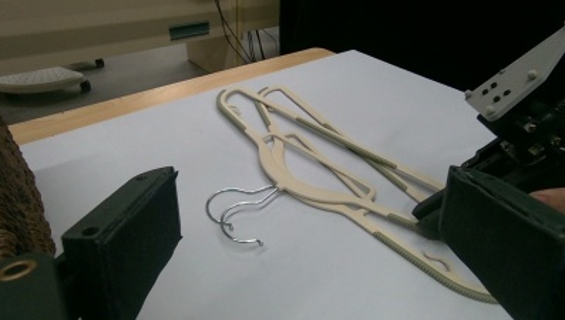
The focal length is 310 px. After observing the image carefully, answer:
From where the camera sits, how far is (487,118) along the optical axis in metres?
0.235

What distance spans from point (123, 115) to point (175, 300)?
28.8cm

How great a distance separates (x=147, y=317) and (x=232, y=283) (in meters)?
0.064

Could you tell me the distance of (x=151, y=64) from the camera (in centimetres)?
201.3

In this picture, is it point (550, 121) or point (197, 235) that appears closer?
point (550, 121)

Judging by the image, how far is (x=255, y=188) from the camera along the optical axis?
0.328 meters

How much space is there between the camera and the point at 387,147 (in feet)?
1.328

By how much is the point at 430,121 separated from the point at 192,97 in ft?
1.186

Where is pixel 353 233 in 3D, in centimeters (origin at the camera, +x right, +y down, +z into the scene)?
(6.6, 6.9, 28.8)

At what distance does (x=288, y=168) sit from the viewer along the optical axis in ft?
1.173

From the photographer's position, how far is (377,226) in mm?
291

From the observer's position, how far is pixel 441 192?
11.40 inches

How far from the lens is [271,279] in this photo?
0.246m

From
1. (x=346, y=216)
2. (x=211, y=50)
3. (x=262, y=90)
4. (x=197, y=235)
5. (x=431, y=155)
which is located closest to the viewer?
(x=197, y=235)

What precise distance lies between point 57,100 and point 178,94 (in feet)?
4.864

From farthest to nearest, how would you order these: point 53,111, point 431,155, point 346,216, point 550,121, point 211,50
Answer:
point 211,50 → point 53,111 → point 431,155 → point 346,216 → point 550,121

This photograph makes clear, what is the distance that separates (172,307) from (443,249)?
0.235 metres

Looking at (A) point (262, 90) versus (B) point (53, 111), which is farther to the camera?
(B) point (53, 111)

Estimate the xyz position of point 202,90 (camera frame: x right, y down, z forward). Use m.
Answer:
(-0.139, -0.122, 0.538)

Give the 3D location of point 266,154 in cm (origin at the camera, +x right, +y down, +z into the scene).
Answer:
(-1.9, -0.7, 37.2)

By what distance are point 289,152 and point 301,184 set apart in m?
0.062

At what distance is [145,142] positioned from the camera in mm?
376

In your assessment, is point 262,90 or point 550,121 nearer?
point 550,121
